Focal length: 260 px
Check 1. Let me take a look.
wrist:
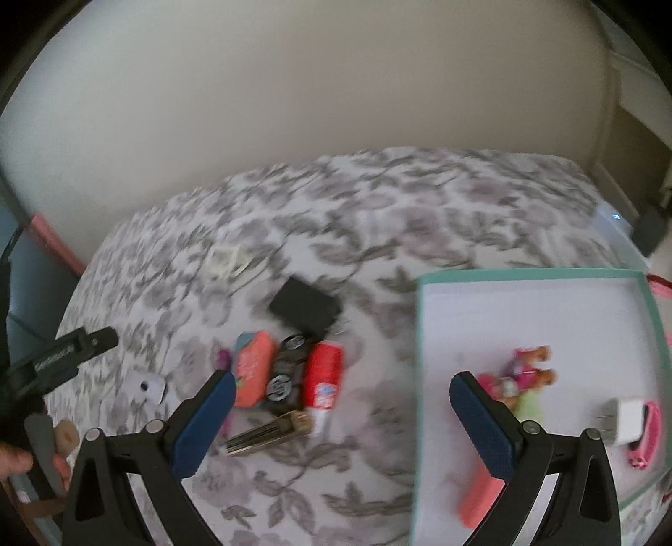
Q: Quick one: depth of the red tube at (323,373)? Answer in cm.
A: 18.8
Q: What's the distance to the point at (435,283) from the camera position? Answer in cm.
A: 20.5
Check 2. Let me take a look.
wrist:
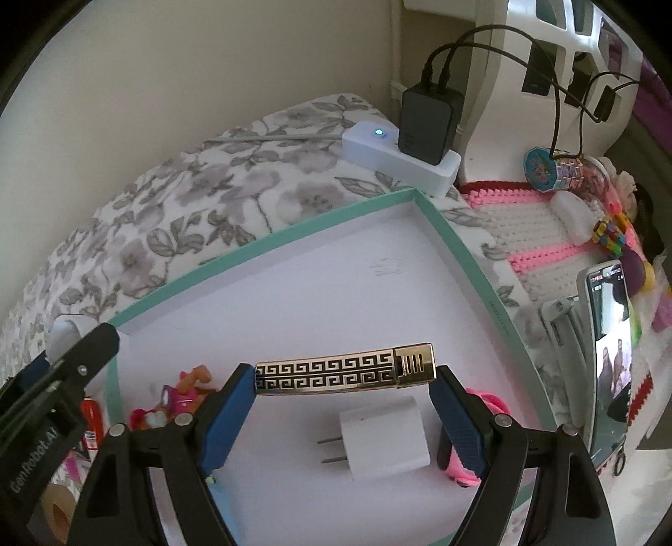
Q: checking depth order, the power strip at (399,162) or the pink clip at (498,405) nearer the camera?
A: pink clip
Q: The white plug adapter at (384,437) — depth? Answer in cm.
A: 11.5
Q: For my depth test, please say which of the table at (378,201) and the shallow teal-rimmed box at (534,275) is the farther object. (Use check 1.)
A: table
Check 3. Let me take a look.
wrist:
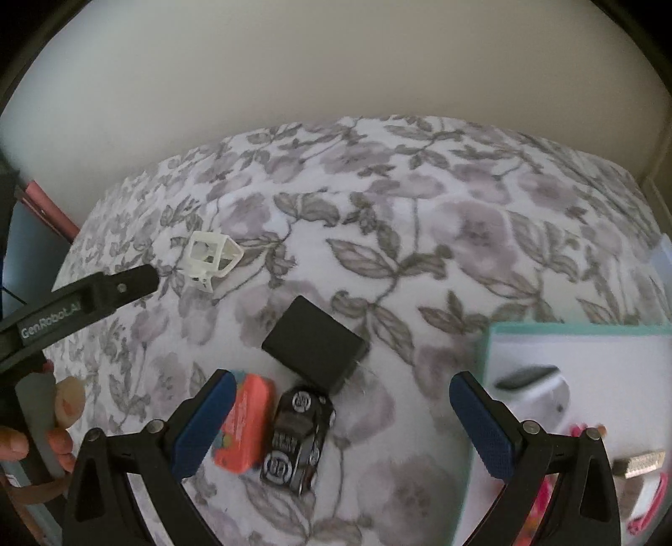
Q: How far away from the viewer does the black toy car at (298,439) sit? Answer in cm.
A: 12.6
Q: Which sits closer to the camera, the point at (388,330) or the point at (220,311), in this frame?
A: point at (388,330)
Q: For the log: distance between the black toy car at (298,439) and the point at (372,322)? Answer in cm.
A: 8.8
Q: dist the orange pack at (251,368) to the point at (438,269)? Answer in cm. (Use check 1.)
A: 19.2
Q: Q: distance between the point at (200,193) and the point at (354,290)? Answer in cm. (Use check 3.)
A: 26.1
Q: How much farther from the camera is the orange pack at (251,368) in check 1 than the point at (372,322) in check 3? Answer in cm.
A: 3.2
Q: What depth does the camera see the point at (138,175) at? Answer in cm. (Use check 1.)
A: 47.9
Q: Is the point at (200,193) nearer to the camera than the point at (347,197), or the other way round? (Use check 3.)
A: point at (347,197)
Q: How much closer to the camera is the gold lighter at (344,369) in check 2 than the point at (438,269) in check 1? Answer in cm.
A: 13.4
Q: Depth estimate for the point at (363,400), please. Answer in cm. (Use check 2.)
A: 14.9
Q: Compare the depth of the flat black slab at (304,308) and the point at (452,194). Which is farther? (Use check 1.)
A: point at (452,194)
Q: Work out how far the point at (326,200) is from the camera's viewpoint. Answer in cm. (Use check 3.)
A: 20.7
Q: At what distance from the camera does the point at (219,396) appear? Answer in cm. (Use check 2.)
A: 8.0
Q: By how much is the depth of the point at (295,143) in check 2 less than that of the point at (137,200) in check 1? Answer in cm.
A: 28.2
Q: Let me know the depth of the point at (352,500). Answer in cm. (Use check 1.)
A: 14.8
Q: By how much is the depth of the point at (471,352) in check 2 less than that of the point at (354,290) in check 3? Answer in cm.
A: 2.8
